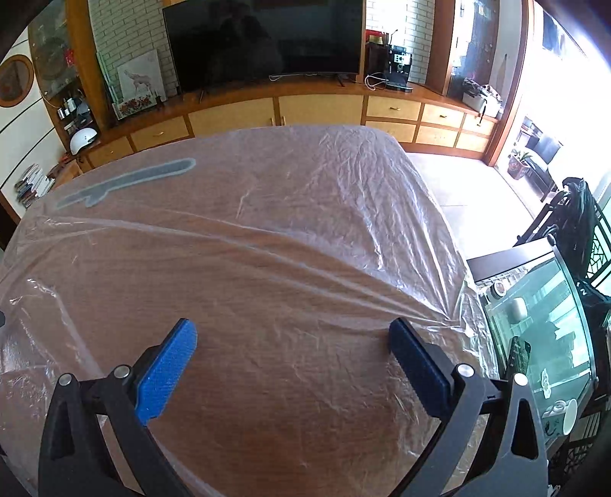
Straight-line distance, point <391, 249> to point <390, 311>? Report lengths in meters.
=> Approximately 0.043 m
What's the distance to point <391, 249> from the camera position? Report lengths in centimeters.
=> Approximately 14.3 cm
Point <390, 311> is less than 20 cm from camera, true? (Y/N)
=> Y
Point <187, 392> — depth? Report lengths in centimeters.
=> Approximately 9.8 cm
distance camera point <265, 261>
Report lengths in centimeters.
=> Approximately 14.1 cm
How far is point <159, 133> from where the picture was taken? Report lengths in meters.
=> Approximately 1.244 m
